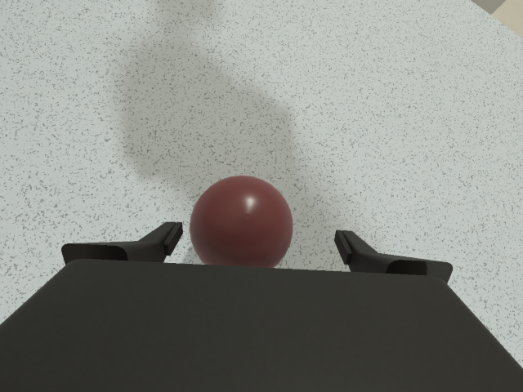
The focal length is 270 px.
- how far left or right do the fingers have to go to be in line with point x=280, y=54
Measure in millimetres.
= right by 15
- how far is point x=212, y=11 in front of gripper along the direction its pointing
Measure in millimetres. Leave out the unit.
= 159
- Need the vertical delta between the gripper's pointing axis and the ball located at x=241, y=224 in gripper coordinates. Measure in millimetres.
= up by 2
